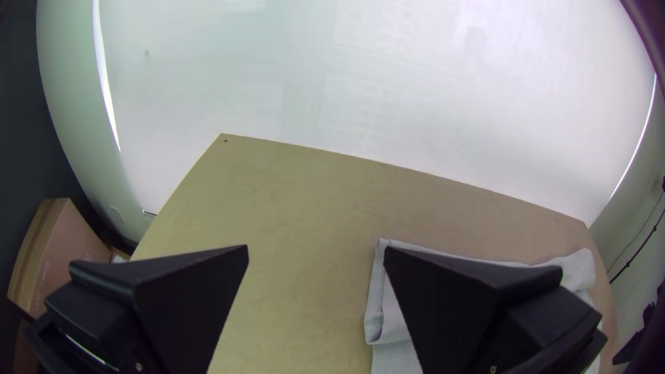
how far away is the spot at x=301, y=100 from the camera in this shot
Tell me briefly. From the lens, the spot at x=301, y=100 is about 42.9 centimetres away.
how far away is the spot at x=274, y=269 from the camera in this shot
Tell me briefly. From the lens, the spot at x=274, y=269 is about 26.9 centimetres away.
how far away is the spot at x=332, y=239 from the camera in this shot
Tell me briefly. From the lens, the spot at x=332, y=239 is about 31.2 centimetres away.
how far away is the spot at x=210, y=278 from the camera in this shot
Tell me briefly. From the lens, the spot at x=210, y=278 is about 6.9 centimetres away.
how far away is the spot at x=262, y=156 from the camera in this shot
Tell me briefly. From the lens, the spot at x=262, y=156 is about 42.2 centimetres away.
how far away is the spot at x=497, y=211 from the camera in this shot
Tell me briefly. From the lens, the spot at x=497, y=211 is about 40.0 centimetres away.
